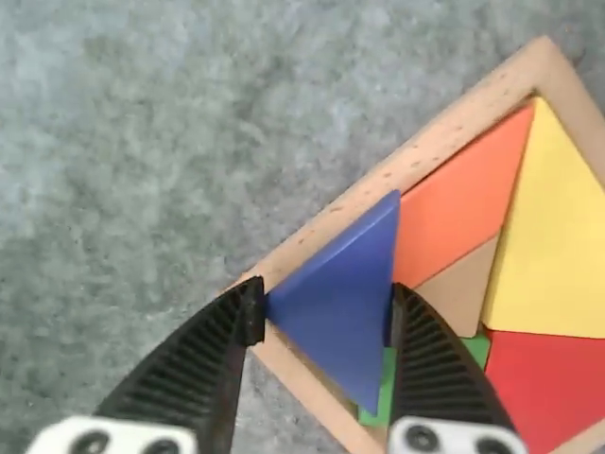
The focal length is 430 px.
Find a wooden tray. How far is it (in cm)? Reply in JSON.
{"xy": [454, 118], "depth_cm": 12.4}
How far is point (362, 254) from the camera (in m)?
0.12
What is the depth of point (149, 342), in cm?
14.8
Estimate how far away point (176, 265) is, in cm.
14.2
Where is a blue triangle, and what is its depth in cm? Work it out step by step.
Pixel: (346, 304)
Opposite edges: (268, 292), (391, 303)
Apparent size = √((391 − 268)² + (303 − 292)²) = 123 px
Physical size ≈ 3.6 cm
Depth = focal length × physical size / apparent size = 430 × 3.6 / 123 = 12.6 cm
